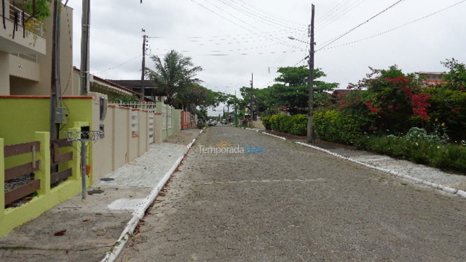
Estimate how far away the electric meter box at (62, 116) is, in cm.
703.1
